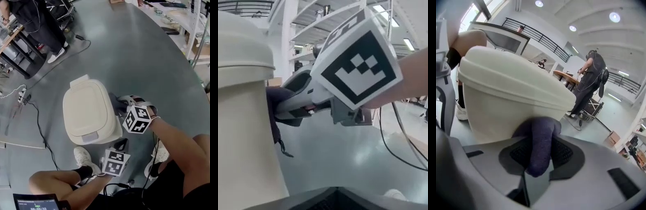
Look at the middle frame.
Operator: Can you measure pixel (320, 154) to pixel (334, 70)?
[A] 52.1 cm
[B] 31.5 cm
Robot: [A] 52.1 cm
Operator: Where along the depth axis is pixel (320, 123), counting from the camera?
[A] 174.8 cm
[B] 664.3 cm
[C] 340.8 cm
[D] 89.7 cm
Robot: [D] 89.7 cm
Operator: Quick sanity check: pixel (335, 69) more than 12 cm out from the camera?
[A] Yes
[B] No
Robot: [B] No
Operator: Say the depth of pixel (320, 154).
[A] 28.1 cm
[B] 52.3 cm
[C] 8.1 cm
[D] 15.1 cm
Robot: [B] 52.3 cm
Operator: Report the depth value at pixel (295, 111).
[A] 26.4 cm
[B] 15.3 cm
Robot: [B] 15.3 cm
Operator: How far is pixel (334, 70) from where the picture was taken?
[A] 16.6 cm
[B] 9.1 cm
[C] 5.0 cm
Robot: [B] 9.1 cm
